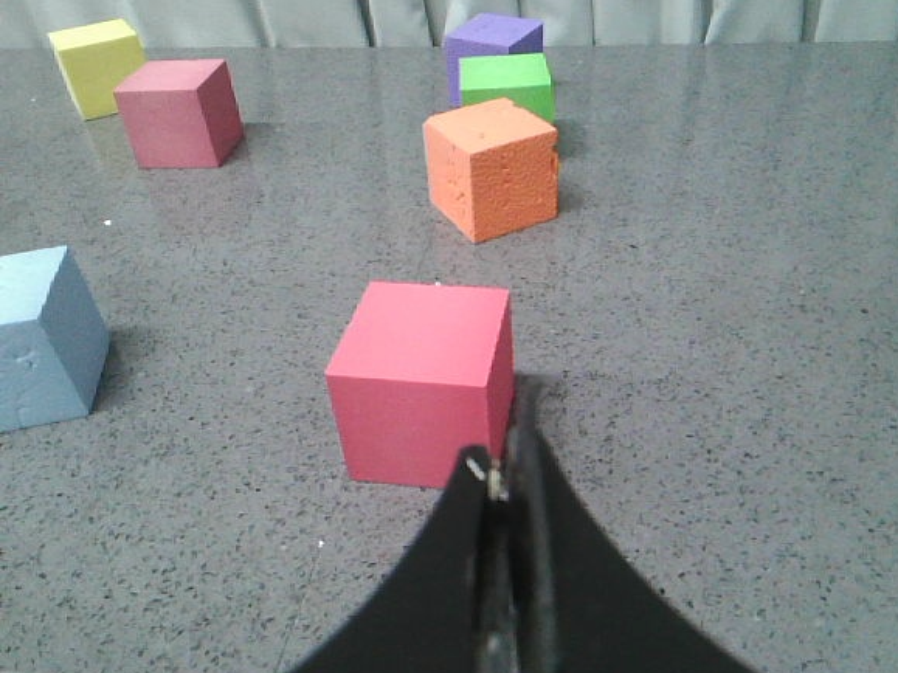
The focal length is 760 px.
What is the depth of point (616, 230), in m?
0.47
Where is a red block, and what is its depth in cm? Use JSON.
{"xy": [419, 372], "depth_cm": 28.2}
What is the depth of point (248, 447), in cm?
33.7
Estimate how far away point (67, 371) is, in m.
0.34
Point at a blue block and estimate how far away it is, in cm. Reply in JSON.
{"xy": [53, 329], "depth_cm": 33.8}
